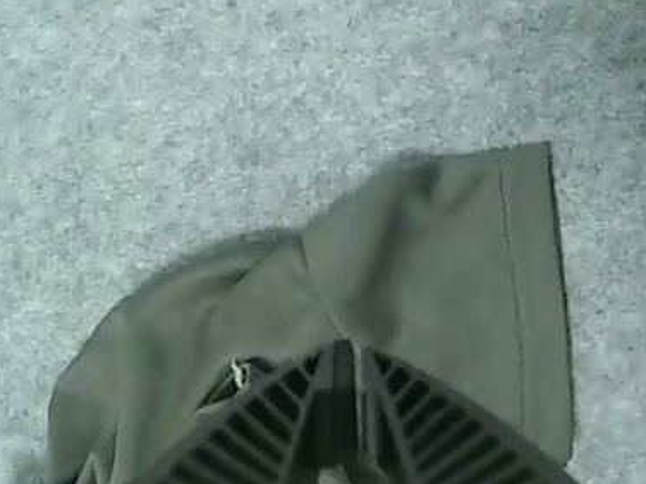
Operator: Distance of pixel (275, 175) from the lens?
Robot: approximately 311 millimeters
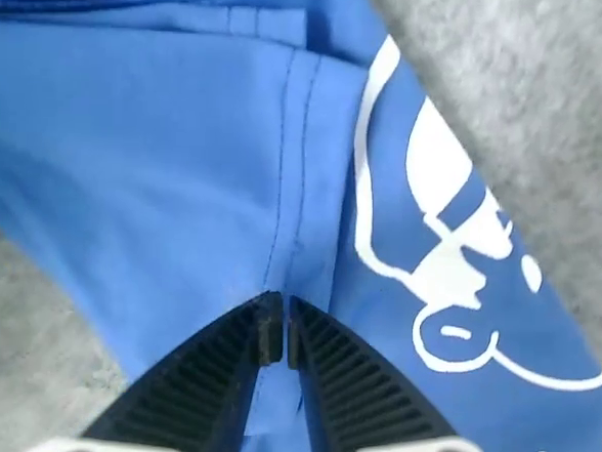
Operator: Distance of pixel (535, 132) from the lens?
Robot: approximately 126 millimeters
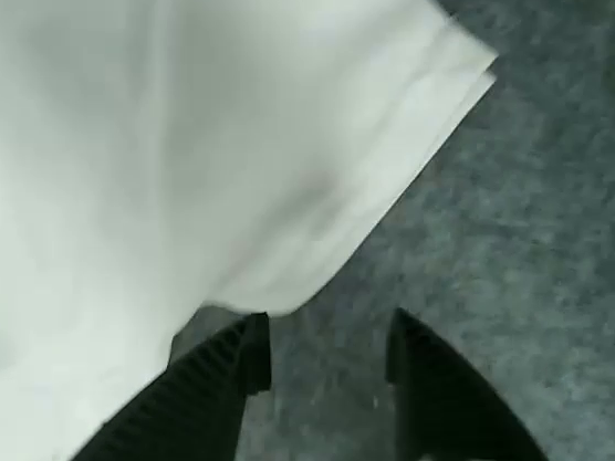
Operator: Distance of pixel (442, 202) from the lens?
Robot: approximately 174 millimeters
